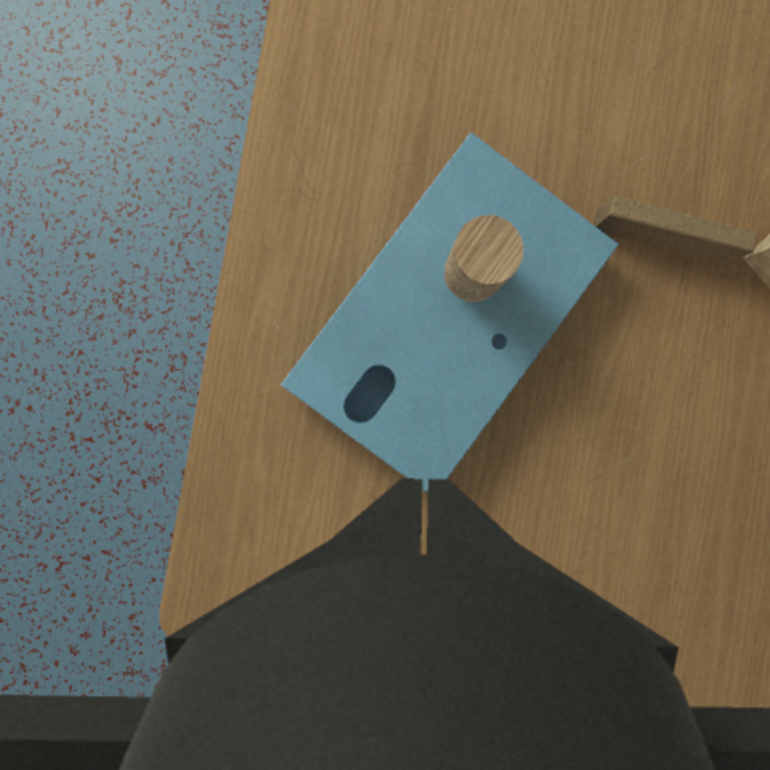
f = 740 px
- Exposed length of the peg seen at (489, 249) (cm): 4.8
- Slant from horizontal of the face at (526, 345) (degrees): 0
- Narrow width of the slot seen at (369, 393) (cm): 1.4
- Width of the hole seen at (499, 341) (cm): 0.7
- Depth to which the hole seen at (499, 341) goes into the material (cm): 0.5
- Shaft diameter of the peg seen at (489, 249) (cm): 2.3
